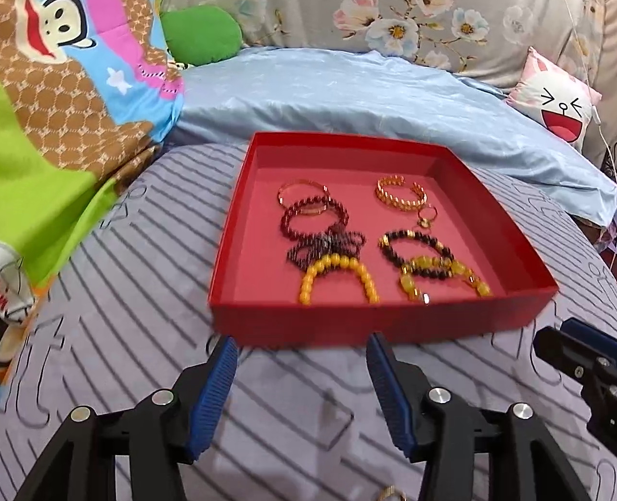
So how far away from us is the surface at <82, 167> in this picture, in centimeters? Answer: 27.1
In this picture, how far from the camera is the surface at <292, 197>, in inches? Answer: 11.9
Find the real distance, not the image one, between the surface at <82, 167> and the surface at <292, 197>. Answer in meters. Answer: 0.260
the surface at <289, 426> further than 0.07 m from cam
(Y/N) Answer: Y.
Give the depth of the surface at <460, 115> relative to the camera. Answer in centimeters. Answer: 55.2
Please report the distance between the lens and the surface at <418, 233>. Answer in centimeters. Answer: 26.3
